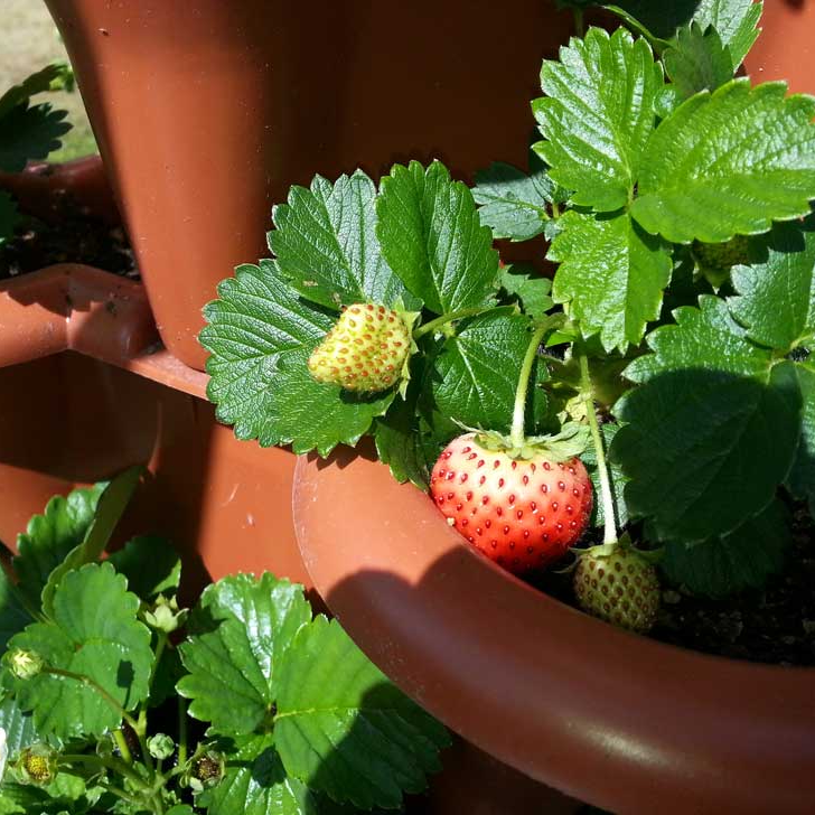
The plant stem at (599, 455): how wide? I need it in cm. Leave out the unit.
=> 0.2
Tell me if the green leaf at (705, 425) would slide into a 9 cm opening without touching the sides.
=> yes
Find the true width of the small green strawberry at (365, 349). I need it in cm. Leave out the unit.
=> 1.7
